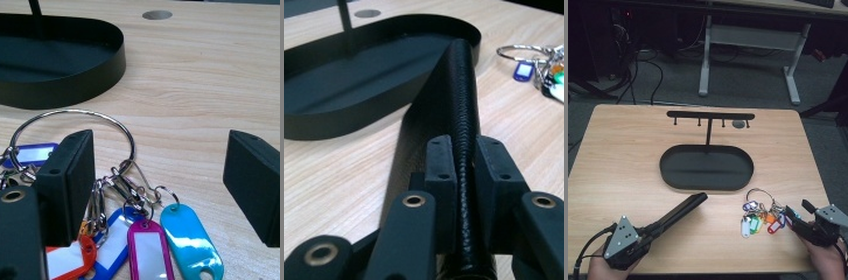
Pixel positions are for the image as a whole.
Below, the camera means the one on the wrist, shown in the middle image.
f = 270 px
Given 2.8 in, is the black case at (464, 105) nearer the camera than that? No.
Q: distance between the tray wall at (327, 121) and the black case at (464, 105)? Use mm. 140
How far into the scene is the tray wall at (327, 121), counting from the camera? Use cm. 24.5
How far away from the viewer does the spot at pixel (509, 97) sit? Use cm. 30.5
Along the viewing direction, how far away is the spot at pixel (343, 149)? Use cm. 24.7
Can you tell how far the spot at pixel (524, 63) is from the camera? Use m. 0.352
